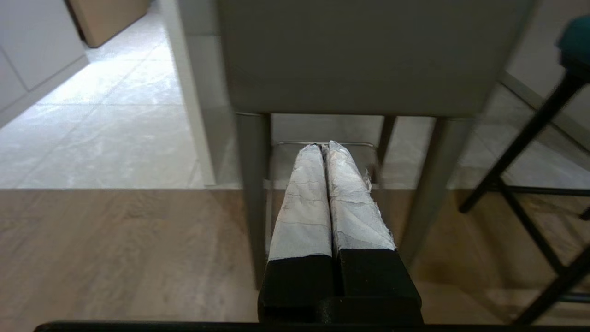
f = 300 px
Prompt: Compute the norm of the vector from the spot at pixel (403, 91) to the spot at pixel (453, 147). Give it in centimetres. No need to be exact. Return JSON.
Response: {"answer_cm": 14}

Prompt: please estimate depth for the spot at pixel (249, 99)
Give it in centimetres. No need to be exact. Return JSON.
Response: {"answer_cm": 42}

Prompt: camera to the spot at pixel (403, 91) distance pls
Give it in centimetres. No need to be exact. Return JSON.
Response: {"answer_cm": 40}

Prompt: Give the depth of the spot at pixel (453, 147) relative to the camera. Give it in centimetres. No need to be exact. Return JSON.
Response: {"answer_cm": 47}

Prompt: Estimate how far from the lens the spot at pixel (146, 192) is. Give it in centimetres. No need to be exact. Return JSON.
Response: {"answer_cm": 101}

